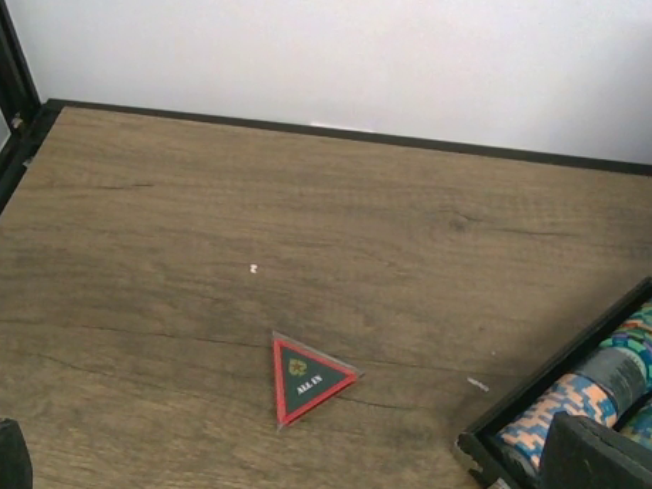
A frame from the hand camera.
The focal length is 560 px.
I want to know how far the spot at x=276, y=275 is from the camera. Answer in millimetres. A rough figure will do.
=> 429
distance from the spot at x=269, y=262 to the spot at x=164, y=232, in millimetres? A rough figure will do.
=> 90
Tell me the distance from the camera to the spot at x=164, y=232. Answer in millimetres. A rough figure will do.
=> 444
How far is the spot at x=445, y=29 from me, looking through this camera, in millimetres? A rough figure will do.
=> 477
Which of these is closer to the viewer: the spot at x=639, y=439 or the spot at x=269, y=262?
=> spot at x=639, y=439
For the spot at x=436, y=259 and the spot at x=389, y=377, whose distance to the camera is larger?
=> spot at x=436, y=259
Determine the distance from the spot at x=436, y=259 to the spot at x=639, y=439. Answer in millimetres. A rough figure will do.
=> 184
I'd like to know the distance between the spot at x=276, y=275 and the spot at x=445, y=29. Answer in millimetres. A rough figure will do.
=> 252
